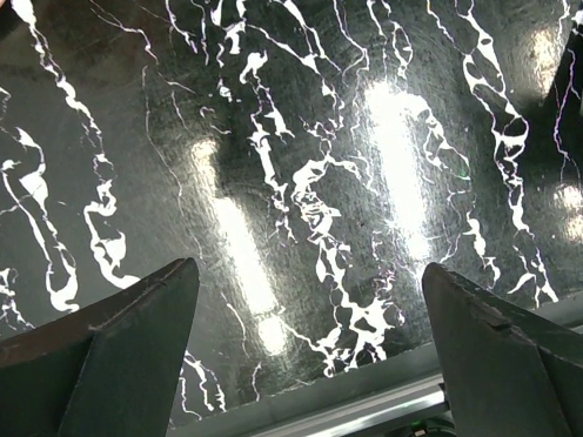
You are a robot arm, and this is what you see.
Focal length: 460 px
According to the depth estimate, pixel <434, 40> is 29 centimetres from the camera.
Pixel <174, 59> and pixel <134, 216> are 10 centimetres apart.
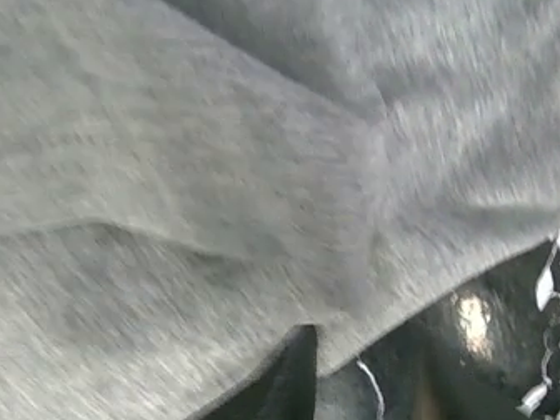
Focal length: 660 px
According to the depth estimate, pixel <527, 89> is 16 centimetres from the camera.
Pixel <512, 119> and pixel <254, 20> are 7 centimetres apart.
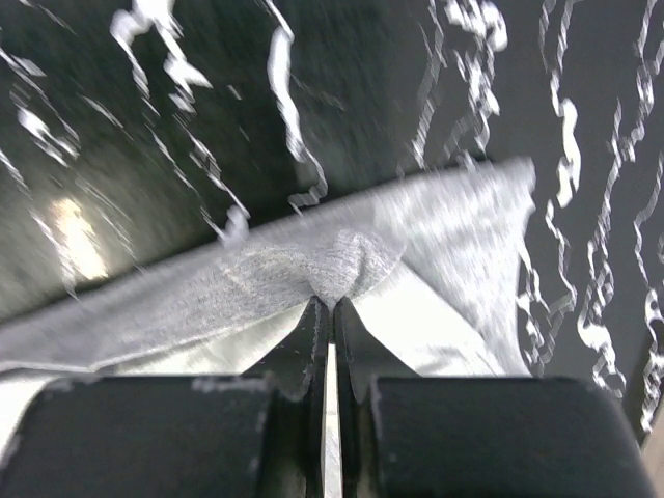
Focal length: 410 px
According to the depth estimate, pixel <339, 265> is 17 centimetres from the camera.
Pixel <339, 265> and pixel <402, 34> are 10 centimetres apart.
